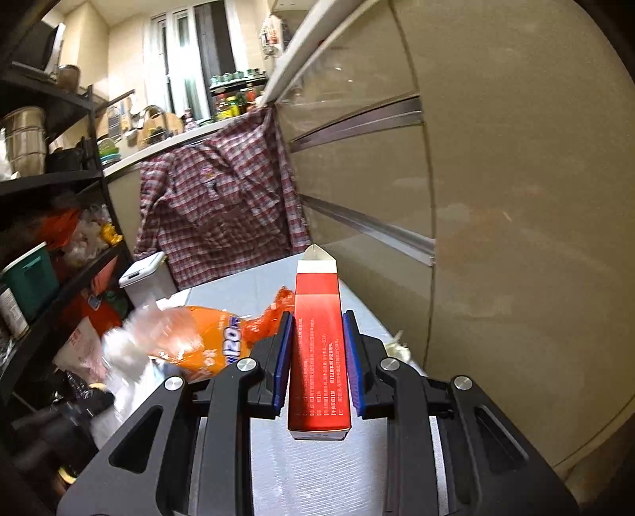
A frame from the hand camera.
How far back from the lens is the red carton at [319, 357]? ~102 millimetres.
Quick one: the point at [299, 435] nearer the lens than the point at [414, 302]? Yes.
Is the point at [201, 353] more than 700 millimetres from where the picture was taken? No.
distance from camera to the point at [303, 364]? ~99 millimetres.
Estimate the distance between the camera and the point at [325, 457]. ~195 millimetres.
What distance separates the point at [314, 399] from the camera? ~87 millimetres.
